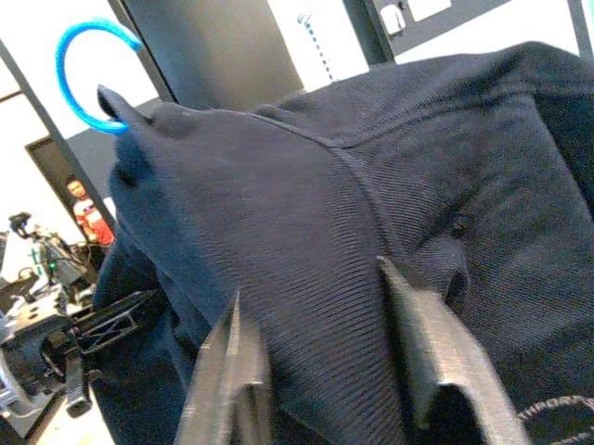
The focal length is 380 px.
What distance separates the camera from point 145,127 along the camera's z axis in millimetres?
124

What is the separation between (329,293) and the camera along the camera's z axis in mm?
88

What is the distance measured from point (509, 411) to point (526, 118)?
3.65 inches

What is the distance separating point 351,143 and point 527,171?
0.179ft

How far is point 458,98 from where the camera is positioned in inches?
4.88

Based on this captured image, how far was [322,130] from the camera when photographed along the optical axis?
13.1 centimetres

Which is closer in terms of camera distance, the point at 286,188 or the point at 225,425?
the point at 225,425

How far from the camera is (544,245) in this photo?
0.109 m

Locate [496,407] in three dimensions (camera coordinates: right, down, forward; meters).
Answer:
(0.032, 0.030, 0.060)

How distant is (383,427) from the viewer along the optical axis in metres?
0.073

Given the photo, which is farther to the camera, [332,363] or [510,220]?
[510,220]

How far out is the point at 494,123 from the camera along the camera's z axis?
12.2 cm

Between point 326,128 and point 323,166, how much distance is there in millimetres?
21

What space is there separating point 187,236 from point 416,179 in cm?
6.9

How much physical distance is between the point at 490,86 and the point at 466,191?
1.45 inches

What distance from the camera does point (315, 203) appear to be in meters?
0.106

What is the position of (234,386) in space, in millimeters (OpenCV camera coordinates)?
(-12, 31, 70)

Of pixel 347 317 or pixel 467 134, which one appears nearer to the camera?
pixel 347 317

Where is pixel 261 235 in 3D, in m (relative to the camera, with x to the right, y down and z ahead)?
(-0.009, 0.004, 0.097)

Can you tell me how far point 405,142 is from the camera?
12.0 centimetres

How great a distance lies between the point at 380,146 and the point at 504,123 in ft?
0.133
